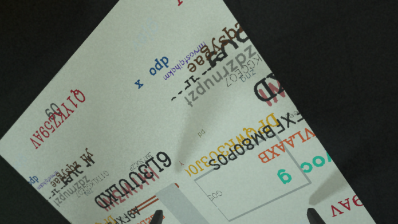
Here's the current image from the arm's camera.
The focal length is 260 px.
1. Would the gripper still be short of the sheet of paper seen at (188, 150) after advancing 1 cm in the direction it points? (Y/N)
Y.
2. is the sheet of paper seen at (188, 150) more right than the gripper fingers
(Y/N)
N.
